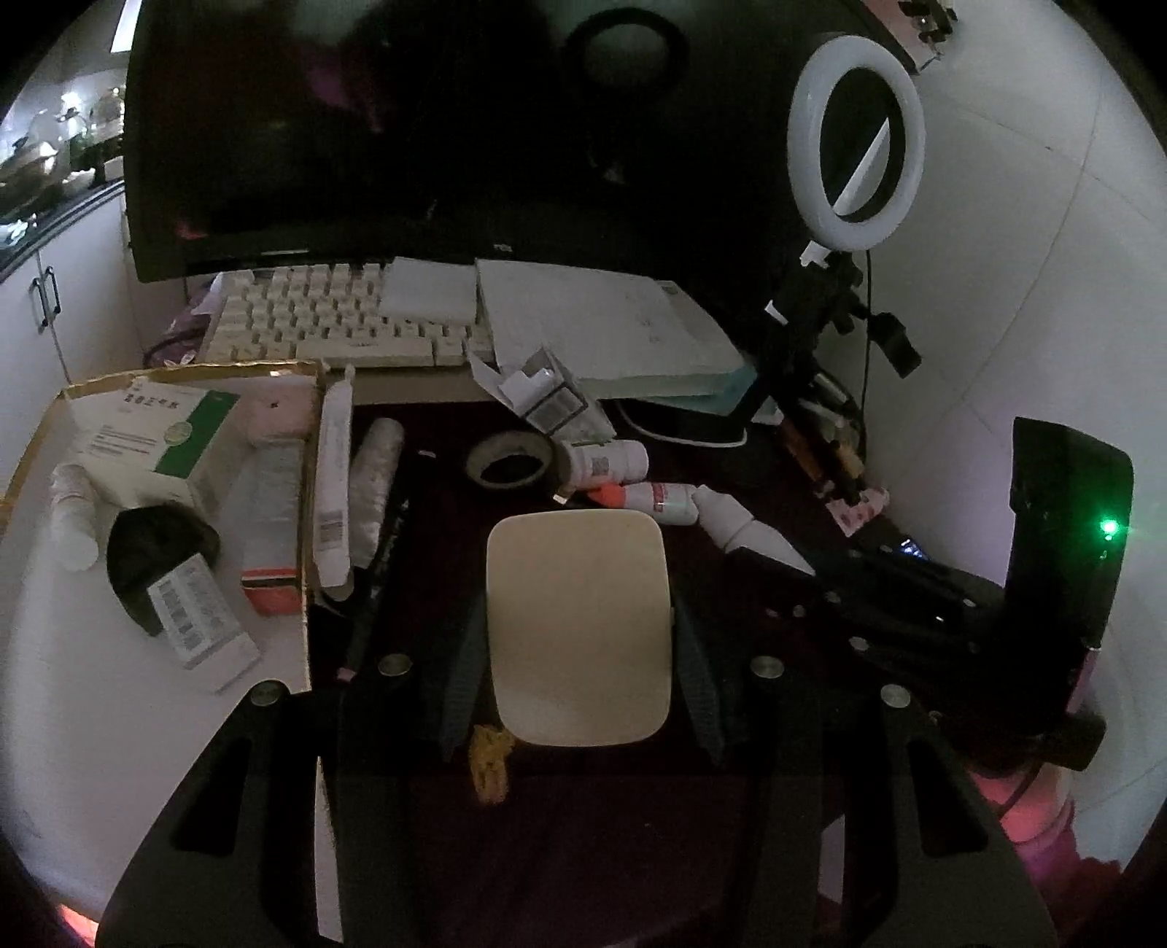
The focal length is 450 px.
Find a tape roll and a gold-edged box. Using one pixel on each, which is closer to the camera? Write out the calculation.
Tape roll: at (508, 460), depth ≈ 27.2 cm
Gold-edged box: at (311, 511), depth ≈ 18.1 cm
Depths: 18.1 < 27.2
Closer: gold-edged box
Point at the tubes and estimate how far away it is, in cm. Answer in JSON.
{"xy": [332, 467], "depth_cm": 19.8}
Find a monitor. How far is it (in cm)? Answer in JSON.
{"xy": [409, 125], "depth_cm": 24.4}
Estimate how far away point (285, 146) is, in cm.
21.4
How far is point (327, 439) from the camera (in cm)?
20.7
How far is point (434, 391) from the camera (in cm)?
30.7
